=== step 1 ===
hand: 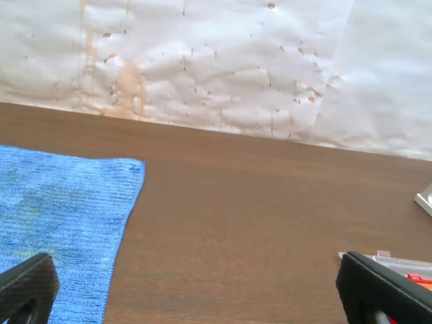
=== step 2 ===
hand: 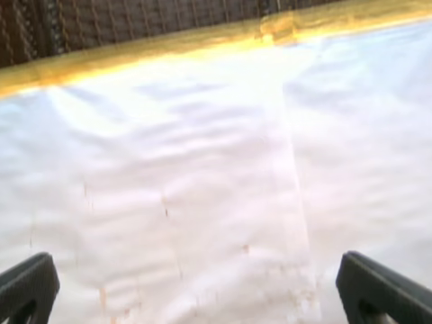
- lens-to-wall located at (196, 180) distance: 64.2 centimeters
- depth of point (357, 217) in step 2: 70.2 centimeters
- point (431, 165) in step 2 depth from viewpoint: 72.4 centimeters
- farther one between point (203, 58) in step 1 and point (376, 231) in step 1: point (203, 58) in step 1
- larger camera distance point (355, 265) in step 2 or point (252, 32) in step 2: point (252, 32) in step 2
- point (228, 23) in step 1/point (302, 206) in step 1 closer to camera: point (302, 206) in step 1
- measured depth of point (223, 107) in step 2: 64.5 centimeters
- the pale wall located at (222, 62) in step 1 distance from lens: 57.7 centimeters
